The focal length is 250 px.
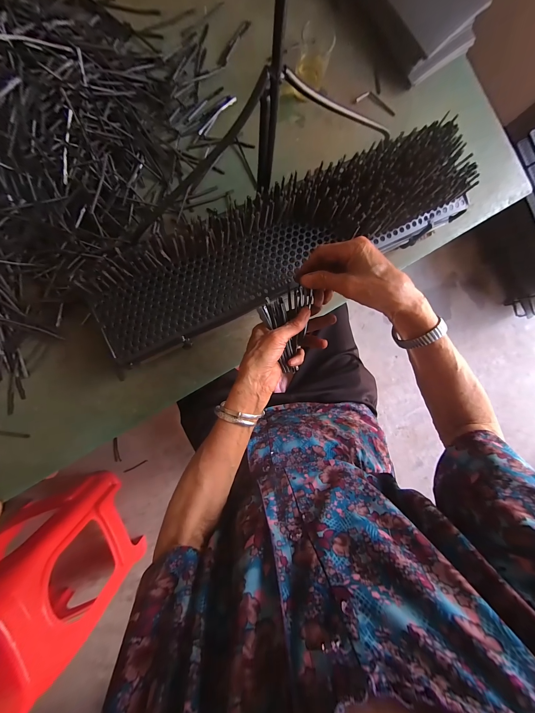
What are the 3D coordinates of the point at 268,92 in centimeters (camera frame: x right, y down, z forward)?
(0.1, -25.0, 23.4)

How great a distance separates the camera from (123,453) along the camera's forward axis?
100.0 cm

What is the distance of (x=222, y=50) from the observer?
1.446 feet

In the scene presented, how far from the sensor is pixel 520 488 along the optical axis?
232 millimetres

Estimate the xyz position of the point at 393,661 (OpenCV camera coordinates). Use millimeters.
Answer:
(72, 175, 142)

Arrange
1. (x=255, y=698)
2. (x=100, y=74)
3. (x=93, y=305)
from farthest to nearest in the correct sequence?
1. (x=100, y=74)
2. (x=93, y=305)
3. (x=255, y=698)

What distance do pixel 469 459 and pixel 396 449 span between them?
97.8cm

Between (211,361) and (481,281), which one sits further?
(481,281)

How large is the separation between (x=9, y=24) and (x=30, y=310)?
1.243ft

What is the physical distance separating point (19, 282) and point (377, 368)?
1.185 metres

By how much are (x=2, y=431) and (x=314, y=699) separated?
0.547 m

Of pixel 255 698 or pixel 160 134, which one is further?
pixel 160 134

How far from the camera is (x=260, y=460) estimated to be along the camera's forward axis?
0.388m

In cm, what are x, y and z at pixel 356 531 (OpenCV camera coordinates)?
(8.5, 16.7, 23.6)

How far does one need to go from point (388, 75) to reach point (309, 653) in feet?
2.677

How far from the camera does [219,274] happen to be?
366 mm

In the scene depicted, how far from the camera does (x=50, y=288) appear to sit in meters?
0.404

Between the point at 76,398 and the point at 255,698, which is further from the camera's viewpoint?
the point at 76,398

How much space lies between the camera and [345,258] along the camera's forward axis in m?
0.290

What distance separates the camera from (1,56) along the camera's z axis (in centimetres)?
33.0

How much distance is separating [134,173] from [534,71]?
1.763 m

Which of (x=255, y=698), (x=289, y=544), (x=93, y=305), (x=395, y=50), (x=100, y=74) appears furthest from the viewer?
(x=395, y=50)

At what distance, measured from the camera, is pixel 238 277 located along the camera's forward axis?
1.201 ft
